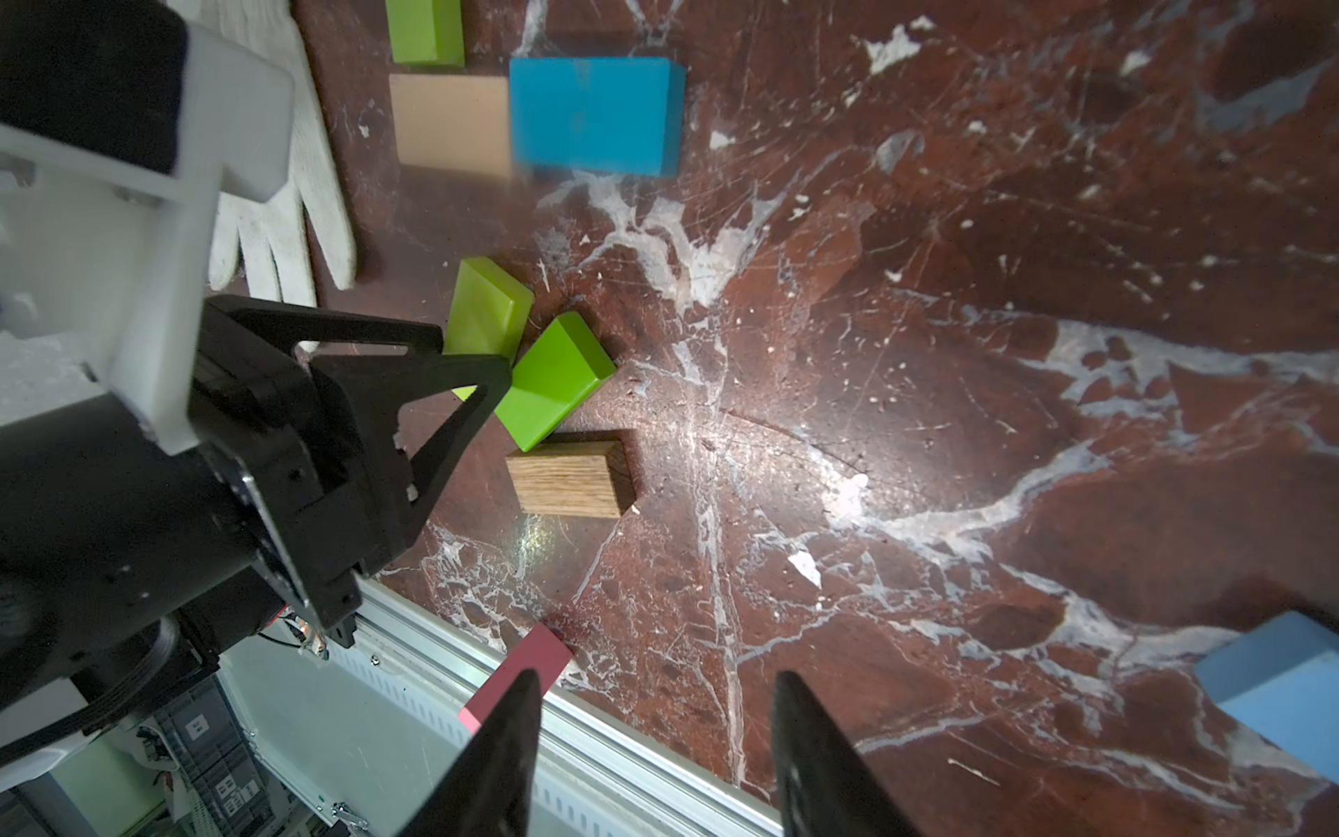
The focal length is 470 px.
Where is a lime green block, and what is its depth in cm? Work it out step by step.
Position in the image: (565, 367)
Endpoints: (525, 355), (575, 409)
Apparent size = sqrt((575 - 525)**2 + (409 - 355)**2) = 74 px
True size ~ 3.0 cm
Distance = focal length * true size / apparent size = 470 * 3.0 / 74 = 19.1 cm
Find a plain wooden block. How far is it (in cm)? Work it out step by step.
Position in the image: (569, 478)
Endpoints: (569, 443), (572, 515)
Apparent size = sqrt((572 - 569)**2 + (515 - 443)**2) = 72 px
True size ~ 3.2 cm
Distance = focal length * true size / apparent size = 470 * 3.2 / 72 = 20.9 cm
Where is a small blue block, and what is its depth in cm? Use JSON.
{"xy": [597, 111], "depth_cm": 15.1}
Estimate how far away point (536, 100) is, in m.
0.160
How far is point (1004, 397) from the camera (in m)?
0.140
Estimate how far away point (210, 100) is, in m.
0.102
